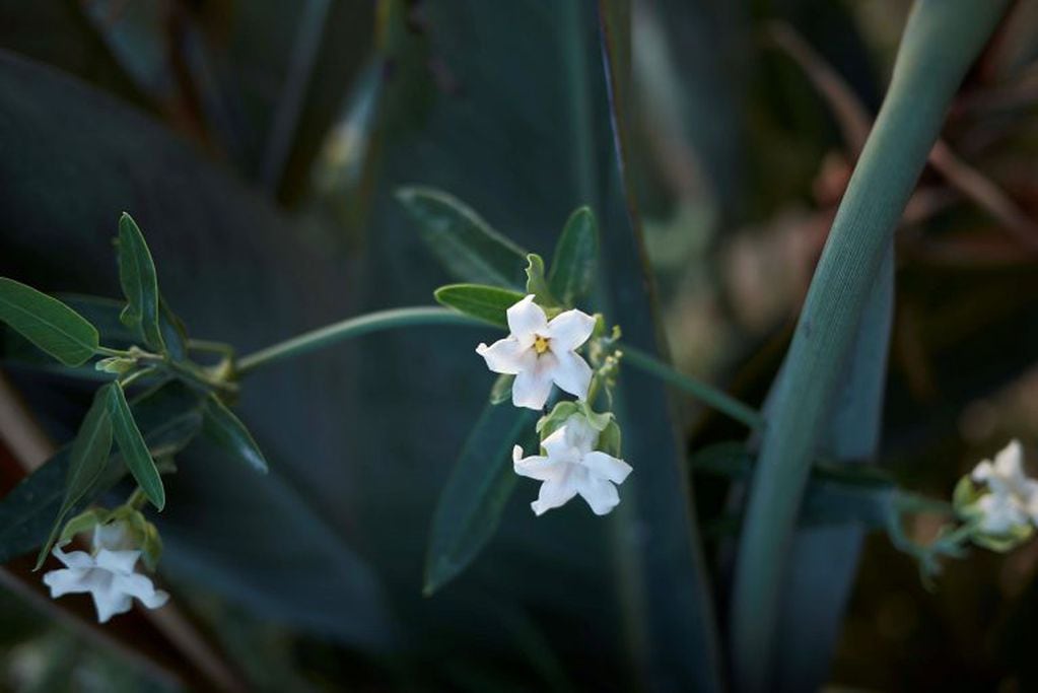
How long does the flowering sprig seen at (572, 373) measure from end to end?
About 5 centimetres
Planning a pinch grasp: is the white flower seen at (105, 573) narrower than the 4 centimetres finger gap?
Yep
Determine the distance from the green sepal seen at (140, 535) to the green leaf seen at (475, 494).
About 7 centimetres
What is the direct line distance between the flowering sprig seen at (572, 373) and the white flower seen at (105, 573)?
About 10 centimetres
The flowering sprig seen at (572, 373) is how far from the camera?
About 31 centimetres
